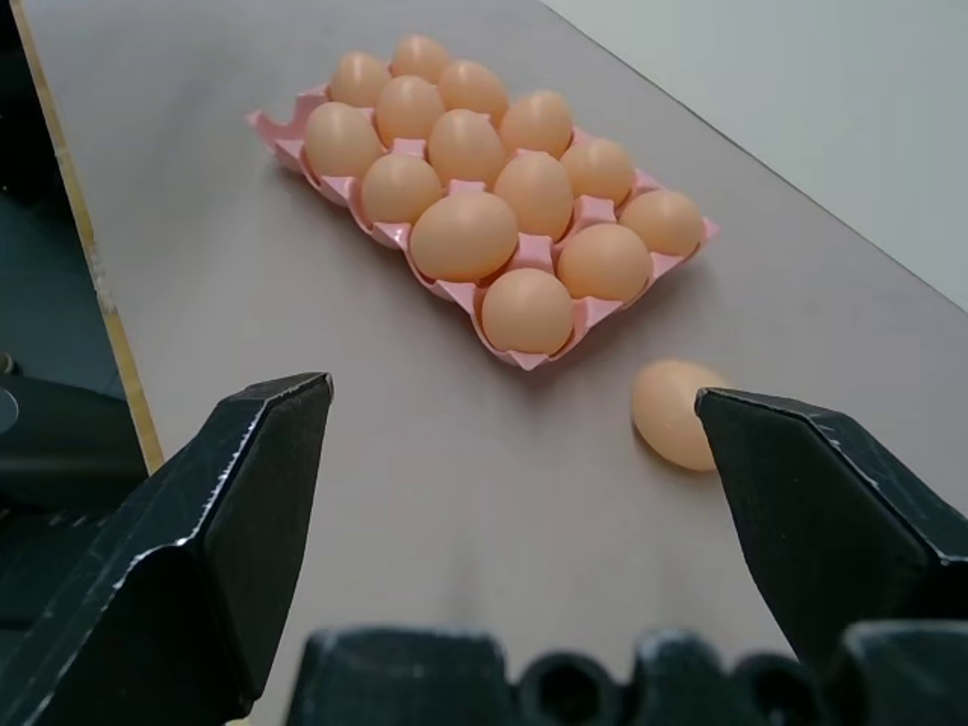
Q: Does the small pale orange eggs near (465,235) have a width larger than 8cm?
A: No.
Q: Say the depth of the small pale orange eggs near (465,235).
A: 25.3cm.
